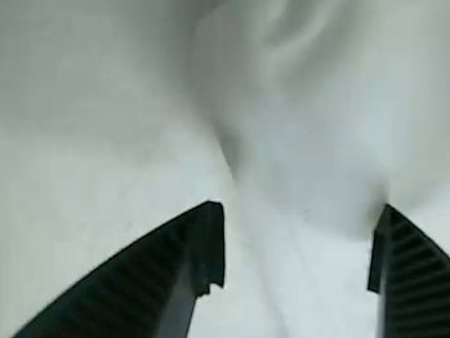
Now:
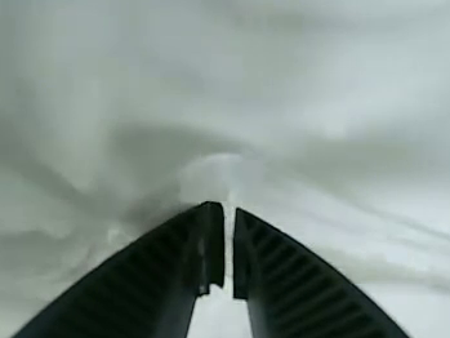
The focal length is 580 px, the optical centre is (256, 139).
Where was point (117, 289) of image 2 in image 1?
on the gripper
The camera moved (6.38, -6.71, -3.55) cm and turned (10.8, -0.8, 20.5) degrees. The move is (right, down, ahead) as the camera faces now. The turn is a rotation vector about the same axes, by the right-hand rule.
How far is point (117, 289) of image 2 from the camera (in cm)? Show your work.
In image 1: it moves with the camera, so can't triangulate
Depth by eye ≈ 10.3 cm
